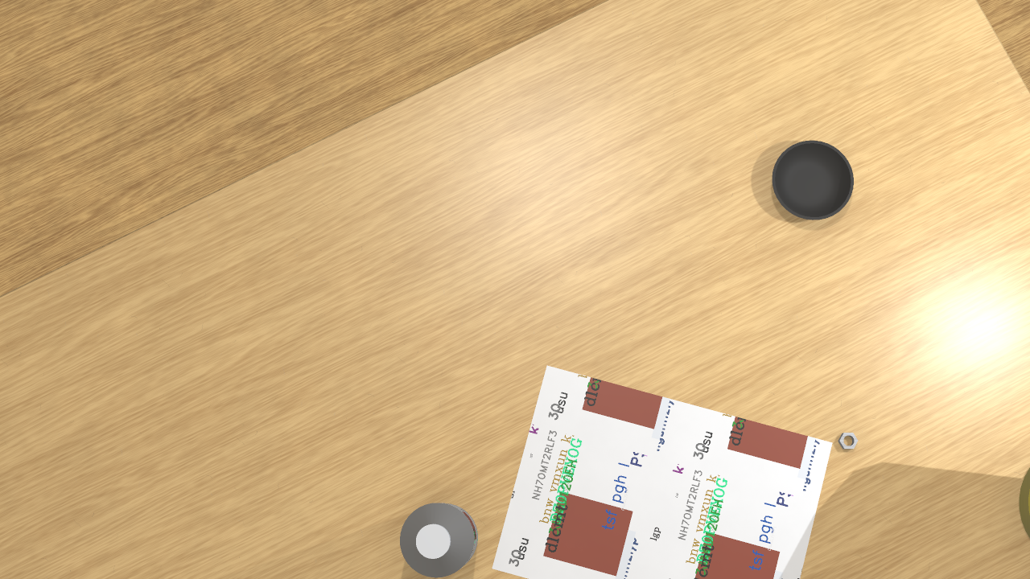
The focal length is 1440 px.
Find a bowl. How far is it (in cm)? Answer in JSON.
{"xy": [813, 180], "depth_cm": 148.5}
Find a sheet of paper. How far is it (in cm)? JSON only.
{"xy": [656, 490], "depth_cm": 144.2}
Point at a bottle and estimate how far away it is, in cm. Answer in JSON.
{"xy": [438, 539], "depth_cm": 126.2}
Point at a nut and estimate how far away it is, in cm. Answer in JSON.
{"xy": [853, 438], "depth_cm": 144.2}
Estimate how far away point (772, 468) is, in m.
1.445
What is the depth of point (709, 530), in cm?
143.6
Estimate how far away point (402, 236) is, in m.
1.483
